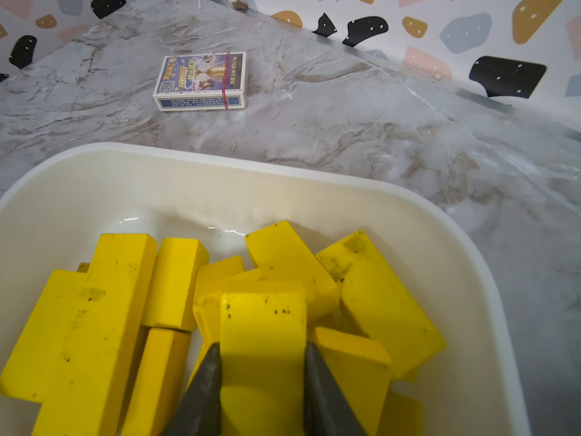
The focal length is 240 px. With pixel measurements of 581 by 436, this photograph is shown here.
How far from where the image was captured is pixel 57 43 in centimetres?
32.1

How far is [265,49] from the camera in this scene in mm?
273

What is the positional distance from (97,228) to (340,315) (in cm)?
16.9

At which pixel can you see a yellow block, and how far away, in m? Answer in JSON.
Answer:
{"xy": [263, 317], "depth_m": 0.078}

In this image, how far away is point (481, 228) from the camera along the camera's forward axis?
19.5 cm

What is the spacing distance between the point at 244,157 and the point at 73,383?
0.170 metres

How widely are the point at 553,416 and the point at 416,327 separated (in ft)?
0.338

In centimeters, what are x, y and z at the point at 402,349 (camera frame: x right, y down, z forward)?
(4.8, 5.4, 11.4)

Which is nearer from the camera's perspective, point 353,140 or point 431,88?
point 353,140

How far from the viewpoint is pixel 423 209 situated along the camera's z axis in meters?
0.123

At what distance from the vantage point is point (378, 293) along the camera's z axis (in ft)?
0.408

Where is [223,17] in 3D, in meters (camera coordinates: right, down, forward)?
(-0.086, -0.237, 0.301)

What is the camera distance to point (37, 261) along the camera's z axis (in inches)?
5.04

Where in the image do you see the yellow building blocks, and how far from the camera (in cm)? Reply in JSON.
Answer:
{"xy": [109, 302], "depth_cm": 11.1}

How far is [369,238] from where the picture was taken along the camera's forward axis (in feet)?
0.500

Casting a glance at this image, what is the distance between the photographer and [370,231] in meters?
0.148

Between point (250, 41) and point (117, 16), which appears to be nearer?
point (250, 41)

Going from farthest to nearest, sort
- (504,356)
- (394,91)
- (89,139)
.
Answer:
(394,91)
(89,139)
(504,356)

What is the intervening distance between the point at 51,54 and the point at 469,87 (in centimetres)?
48.2

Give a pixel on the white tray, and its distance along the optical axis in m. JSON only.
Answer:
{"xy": [220, 162], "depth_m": 0.132}
